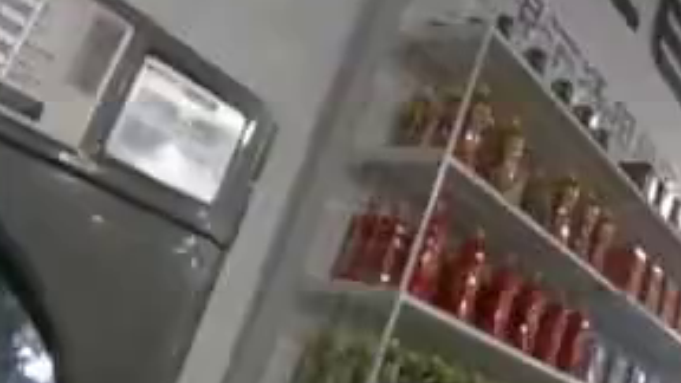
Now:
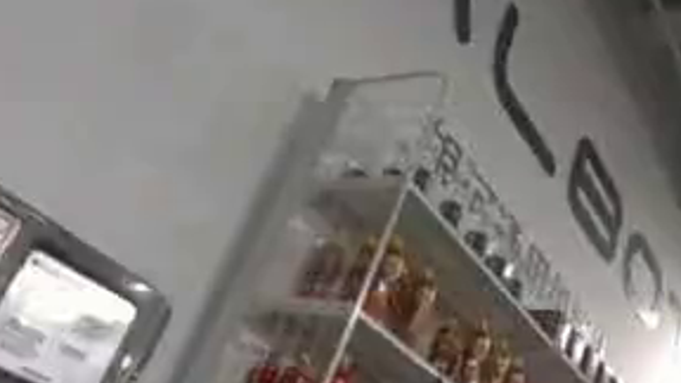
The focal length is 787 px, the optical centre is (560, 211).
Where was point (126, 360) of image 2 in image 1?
[241, 165]
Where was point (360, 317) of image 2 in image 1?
[451, 165]
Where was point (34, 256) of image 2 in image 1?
[149, 61]
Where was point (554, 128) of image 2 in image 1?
out of view
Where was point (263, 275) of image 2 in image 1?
[356, 126]
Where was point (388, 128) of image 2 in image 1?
out of view
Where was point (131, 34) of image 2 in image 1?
out of view
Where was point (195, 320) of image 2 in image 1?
[297, 172]
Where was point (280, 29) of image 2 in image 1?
out of view
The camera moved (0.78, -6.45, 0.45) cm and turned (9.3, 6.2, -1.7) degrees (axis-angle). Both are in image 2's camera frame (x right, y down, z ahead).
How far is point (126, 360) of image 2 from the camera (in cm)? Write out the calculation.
Match in image 1: (241, 165)
Lens distortion: small
Corrected for the turn = (241, 165) rotated by (-9.3, -6.2, 1.7) degrees = (135, 283)
Disparity in y = 283 - 360 = -77 px
Pixels from centre = 283 - 211 = 72 px
Depth = (focal length * move down - pixels from centre * move ahead) / disparity = (787 * (-6.45) - 72 * 0.45) / (-77) = (-5076.15 - 32.4) / (-77) = -5108.55 / (-77) = 66.3 cm
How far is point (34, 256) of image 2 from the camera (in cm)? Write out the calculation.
Match in image 1: (149, 61)
Lens distortion: too large to triangulate
Depth ≈ 57.8 cm
